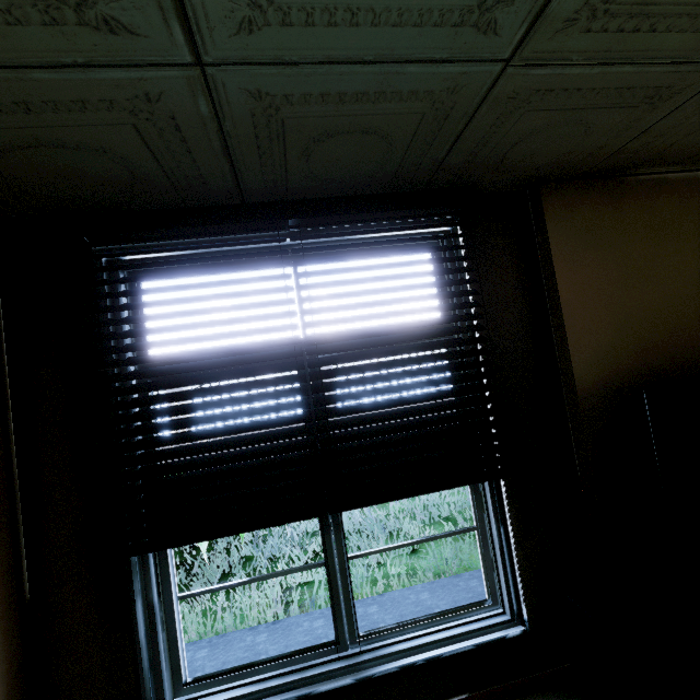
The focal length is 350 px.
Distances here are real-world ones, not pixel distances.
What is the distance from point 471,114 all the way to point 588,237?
1.21 meters

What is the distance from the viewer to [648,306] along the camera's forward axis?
214cm

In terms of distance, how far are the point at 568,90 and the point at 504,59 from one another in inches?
14.8

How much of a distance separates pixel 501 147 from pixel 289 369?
1515 millimetres

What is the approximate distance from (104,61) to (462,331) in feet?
5.94

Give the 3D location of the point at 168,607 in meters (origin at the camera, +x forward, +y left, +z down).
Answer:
(1.76, 0.91, 1.30)

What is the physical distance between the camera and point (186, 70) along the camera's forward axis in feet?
3.43

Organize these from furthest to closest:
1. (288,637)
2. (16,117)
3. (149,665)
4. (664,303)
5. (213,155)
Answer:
(288,637), (664,303), (149,665), (213,155), (16,117)

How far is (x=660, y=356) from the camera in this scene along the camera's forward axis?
6.98ft

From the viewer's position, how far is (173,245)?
1839 mm

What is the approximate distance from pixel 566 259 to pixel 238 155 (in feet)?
6.16

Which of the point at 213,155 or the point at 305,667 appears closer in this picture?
the point at 213,155

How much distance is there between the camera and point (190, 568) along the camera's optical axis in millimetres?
4562

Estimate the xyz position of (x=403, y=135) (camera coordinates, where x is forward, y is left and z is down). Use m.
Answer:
(1.49, -0.23, -0.92)

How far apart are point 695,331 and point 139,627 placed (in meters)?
3.51

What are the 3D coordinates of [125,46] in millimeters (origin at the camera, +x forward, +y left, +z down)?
(947, 608, -821)

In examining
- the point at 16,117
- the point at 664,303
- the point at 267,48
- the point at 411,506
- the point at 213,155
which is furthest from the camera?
the point at 411,506

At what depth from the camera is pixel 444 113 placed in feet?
4.58

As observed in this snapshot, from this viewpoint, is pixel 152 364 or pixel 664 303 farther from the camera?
pixel 664 303

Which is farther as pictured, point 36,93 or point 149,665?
point 149,665

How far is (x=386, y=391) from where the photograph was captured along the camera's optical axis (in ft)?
6.30

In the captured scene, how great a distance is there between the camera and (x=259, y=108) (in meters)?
1.23

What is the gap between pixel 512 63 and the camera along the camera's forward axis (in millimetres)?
1201
